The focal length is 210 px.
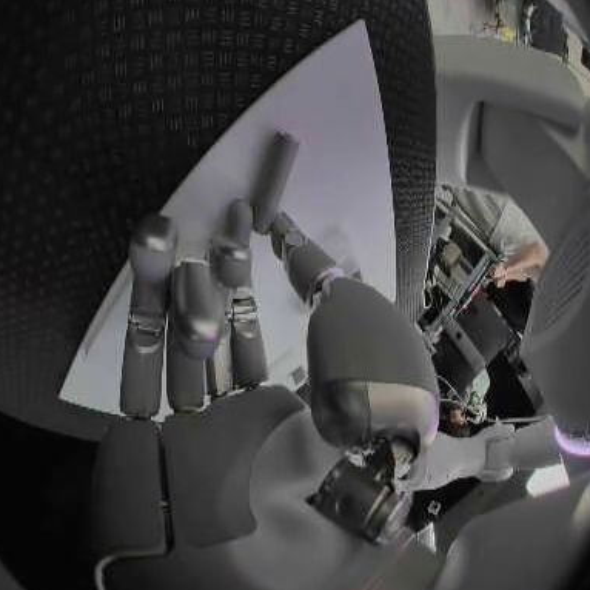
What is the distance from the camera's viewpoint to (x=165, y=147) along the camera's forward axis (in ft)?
0.262

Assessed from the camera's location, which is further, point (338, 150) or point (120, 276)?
point (338, 150)

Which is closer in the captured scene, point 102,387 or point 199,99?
point 199,99

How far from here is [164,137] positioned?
0.077m

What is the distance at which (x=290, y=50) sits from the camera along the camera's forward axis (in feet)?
0.257

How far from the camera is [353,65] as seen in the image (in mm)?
94

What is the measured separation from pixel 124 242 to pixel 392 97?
0.208m

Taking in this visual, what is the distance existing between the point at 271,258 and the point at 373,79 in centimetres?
13.1

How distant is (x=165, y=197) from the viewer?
0.095 m

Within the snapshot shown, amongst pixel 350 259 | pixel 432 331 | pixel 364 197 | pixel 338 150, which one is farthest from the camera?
pixel 432 331

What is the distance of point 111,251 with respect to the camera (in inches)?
3.67

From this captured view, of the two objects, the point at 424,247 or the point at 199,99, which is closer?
the point at 199,99

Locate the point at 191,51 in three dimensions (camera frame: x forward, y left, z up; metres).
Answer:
(0.059, 0.045, 0.089)

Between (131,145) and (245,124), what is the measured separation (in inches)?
2.39

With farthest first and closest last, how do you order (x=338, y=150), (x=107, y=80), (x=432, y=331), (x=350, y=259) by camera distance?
(x=432, y=331) > (x=350, y=259) > (x=338, y=150) > (x=107, y=80)

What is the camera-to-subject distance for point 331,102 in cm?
10.4

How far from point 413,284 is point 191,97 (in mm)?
470

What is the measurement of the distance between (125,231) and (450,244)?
1.705 meters

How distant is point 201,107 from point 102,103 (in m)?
0.050

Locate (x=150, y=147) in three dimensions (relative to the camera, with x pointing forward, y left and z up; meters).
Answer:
(0.075, 0.072, 0.059)

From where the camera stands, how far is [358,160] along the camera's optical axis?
14.3 centimetres

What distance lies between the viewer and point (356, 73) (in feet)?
0.321

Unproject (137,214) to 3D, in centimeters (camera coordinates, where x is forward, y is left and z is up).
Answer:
(9.1, 8.9, 3.5)
